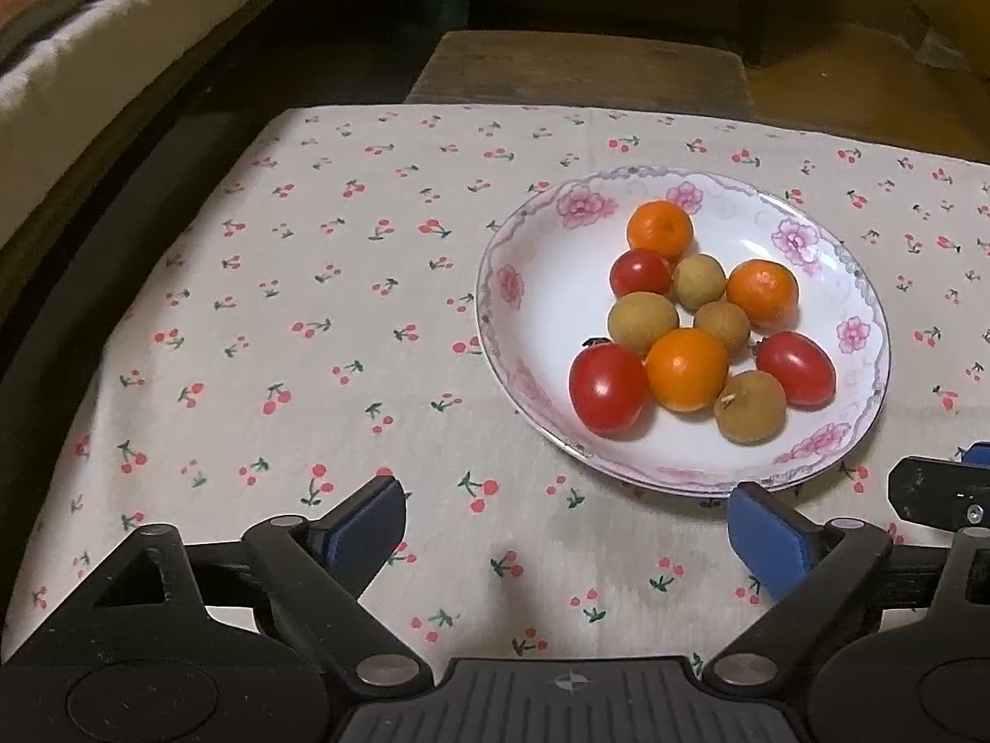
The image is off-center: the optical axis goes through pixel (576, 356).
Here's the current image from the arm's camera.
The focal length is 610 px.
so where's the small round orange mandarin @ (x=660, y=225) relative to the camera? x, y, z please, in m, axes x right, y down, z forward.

(0.043, -0.061, 0.288)

